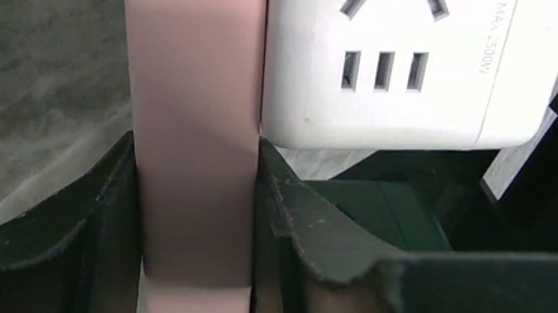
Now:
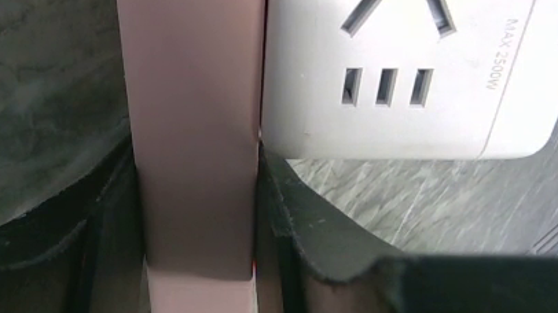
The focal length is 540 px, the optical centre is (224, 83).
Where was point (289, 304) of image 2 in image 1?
on the gripper
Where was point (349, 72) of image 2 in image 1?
moved
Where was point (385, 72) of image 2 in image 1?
moved
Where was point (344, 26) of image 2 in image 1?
moved
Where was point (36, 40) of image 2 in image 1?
[57, 42]
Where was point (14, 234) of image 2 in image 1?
on the gripper
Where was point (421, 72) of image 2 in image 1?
moved
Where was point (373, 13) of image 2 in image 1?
moved
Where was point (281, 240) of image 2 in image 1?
on the gripper
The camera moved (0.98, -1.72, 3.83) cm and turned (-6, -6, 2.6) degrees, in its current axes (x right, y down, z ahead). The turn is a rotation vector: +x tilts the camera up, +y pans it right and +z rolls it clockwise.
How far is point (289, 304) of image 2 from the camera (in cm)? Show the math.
In image 1: it moves with the camera, so can't triangulate
Depth ≈ 7.6 cm
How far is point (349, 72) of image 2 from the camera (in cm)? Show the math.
In image 1: it moved, so can't triangulate
Depth ≈ 10.0 cm
